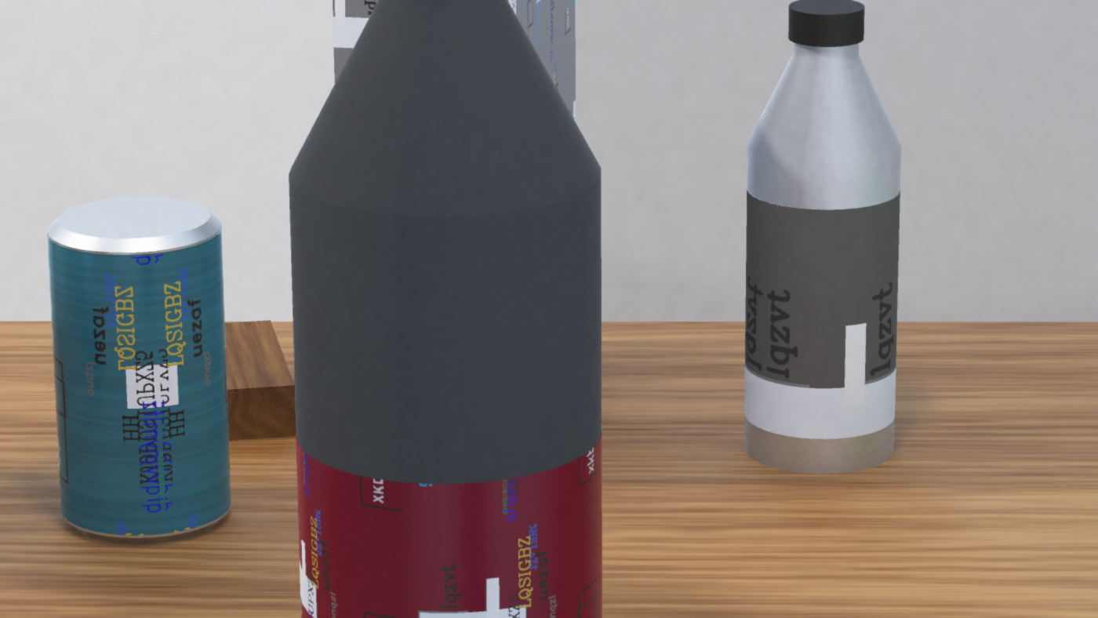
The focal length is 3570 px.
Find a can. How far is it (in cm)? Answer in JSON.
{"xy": [139, 368], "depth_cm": 134.6}
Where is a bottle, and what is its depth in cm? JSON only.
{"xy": [822, 256], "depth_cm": 141.2}
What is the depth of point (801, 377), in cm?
142.9
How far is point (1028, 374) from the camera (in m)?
1.558
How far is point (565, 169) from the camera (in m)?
0.983
